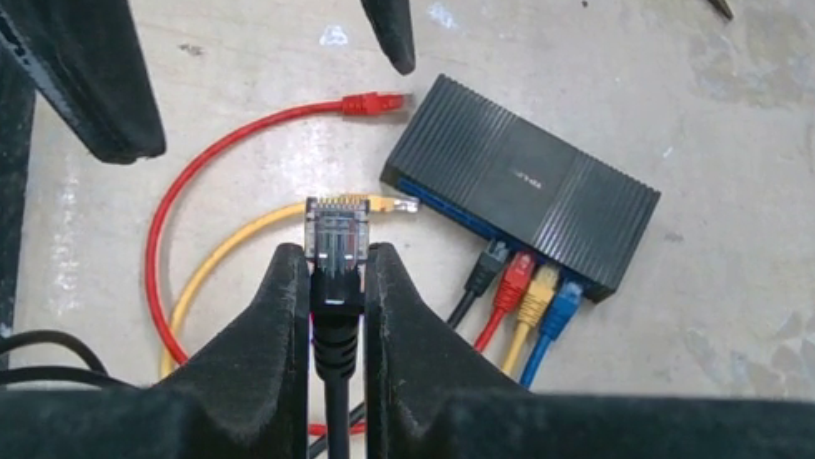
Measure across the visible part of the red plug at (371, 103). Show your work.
Real span ≈ 3.7 cm
Endpoints: (341, 103), (405, 103)
Span in the image = 405 − 341 = 64 px
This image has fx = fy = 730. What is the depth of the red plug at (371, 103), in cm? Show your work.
Depth = focal length × real span / span in the image = 730 × 3.7 / 64 = 42.2 cm
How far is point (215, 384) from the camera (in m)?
0.08
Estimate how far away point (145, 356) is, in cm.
38.1
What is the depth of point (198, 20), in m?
0.45
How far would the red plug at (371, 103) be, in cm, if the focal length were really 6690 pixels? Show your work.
Depth = focal length × real span / span in the image = 6690 × 3.7 / 64 = 386.8 cm
